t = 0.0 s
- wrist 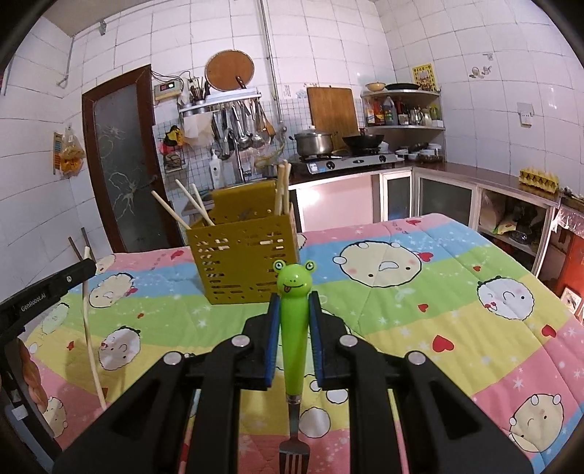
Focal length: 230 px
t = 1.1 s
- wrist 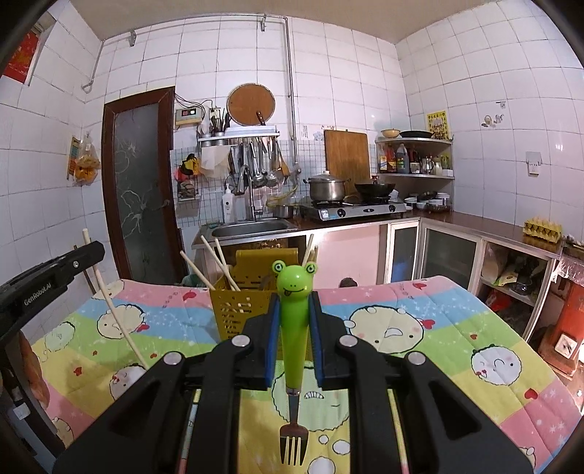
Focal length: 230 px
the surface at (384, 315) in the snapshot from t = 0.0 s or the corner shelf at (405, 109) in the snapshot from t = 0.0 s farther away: The corner shelf at (405, 109) in the snapshot from t = 0.0 s.
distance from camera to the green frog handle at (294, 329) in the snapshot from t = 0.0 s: 11 cm.
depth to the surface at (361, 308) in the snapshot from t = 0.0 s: 28 cm.
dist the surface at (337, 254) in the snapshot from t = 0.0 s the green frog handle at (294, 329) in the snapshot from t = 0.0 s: 31 cm.
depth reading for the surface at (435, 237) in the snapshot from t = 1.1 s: 136 cm.
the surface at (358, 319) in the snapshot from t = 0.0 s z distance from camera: 26 cm.
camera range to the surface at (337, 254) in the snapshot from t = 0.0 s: 41 cm.
